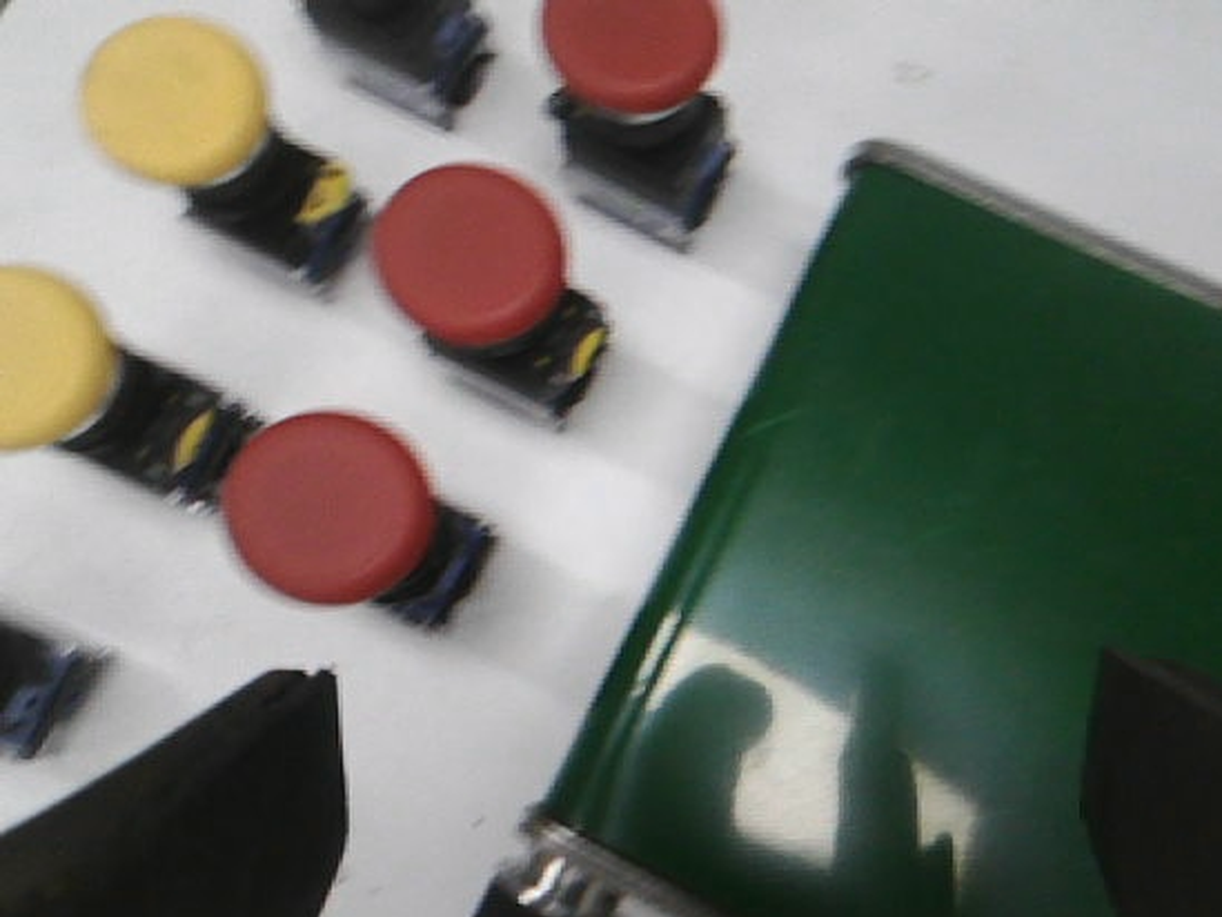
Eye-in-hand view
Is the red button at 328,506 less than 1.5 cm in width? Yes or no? No
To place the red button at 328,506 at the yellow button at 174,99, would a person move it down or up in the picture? Up
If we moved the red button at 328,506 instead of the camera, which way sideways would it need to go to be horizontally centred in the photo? Right
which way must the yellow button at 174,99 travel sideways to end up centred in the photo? Right
